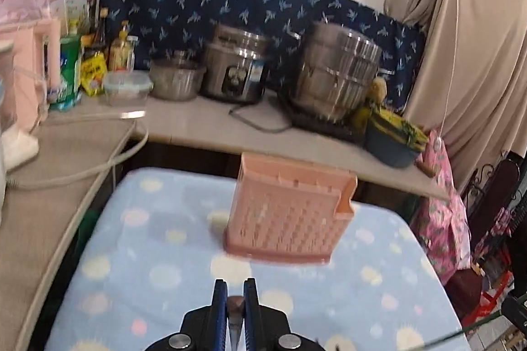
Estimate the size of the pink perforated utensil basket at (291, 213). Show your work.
Actual span ≈ 16.1 cm
Edge pixels: (282, 262), (299, 161)
Apparent span = √((299 − 282)² + (262 − 161)²) = 102 px
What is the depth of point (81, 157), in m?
0.443
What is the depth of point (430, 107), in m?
0.998
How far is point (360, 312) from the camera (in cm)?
38.6
